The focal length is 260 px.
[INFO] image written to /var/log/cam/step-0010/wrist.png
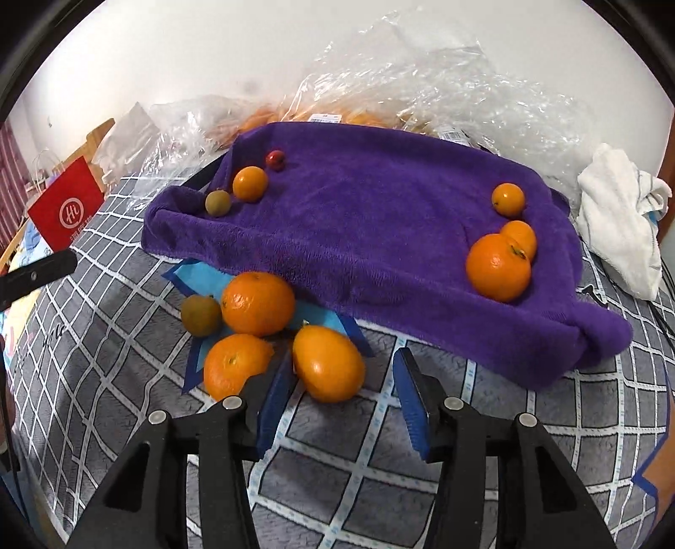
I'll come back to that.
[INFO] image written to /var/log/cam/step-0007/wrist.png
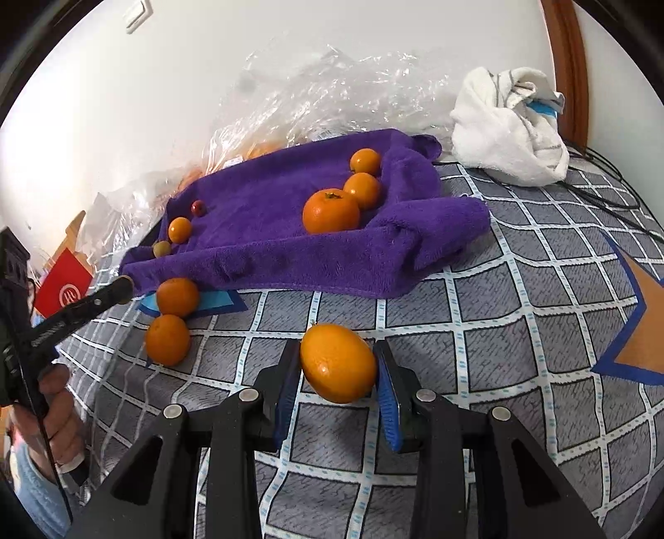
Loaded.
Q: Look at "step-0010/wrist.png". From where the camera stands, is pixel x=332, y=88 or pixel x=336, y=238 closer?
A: pixel x=336, y=238
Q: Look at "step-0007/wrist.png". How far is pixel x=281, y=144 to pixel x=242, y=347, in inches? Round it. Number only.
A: 14
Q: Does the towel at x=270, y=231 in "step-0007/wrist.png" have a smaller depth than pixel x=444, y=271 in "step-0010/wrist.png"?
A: No
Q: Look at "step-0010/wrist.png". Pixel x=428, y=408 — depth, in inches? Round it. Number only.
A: 3
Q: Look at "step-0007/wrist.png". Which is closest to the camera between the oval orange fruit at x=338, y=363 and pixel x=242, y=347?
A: oval orange fruit at x=338, y=363
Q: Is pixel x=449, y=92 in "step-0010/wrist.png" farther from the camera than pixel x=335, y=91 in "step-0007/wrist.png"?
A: No
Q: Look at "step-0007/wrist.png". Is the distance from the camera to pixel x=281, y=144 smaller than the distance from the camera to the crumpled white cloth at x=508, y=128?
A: No
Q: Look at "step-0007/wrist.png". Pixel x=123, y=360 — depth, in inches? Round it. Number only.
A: 7
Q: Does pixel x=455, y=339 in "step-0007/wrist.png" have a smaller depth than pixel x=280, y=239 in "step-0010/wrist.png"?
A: Yes
